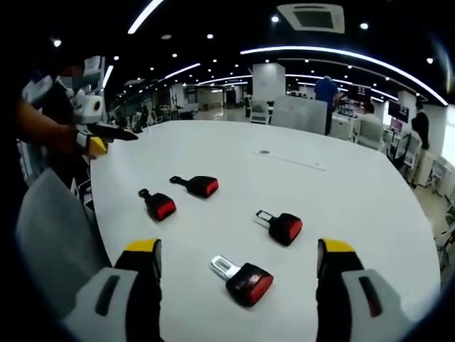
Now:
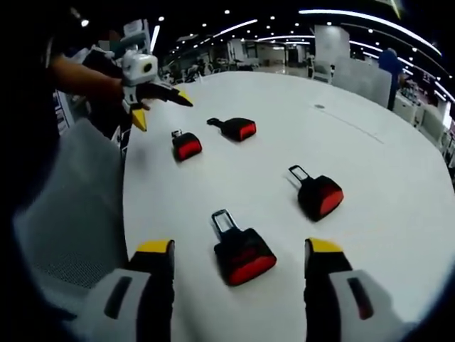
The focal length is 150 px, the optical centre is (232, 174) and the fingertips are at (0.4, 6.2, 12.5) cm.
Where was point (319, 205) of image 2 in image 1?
[288, 234]
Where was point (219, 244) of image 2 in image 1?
[228, 280]
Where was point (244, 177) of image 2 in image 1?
[221, 227]
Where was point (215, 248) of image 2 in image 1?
[226, 285]
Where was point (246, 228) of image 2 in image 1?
[243, 264]
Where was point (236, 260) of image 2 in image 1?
[246, 286]
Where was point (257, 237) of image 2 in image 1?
[254, 267]
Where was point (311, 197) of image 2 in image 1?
[279, 230]
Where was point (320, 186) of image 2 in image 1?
[284, 221]
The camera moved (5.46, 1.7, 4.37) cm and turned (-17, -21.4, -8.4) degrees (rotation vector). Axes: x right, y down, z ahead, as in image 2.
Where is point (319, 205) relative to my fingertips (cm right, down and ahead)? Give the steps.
In image 1: (288, 234)
Lens distortion: too large to triangulate
Depth by eye ≈ 14.3 cm
Right of the camera ≈ 9.6 cm
Down from the camera ≈ 3.4 cm
From the fingertips = (right, down, depth) − fingertips = (9.6, 3.4, 14.3) − (0.4, 6.2, 12.5) = (9.2, -2.8, 1.8) cm
Between the fingers? no
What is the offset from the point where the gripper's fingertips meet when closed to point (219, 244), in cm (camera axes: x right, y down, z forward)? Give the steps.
In image 1: (228, 280)
Lens distortion: noticeable, but triangulation still works here
Corrected for the turn = (228, 280) rotated by (17, 21.4, 8.4) degrees = (271, 228)
Disparity in x = 271 − 219 = 52 px
Pixels from centre = 271 − 232 = 39 px
Depth = (focal length × move right − pixels from centre × move ahead) / disparity = (150 × 5.46 − 39 × 4.37) / 52 = (819 − 170.43) / 52 = 648.57 / 52 = 12.5 cm
Right of the camera ≈ -1.2 cm
Down from the camera ≈ 6.3 cm
From the fingertips = (right, down, depth) − fingertips = (-1.2, 6.3, 12.5) − (0.4, 6.2, 12.5) = (-1.6, 0.1, 0.0) cm
Between the fingers? yes
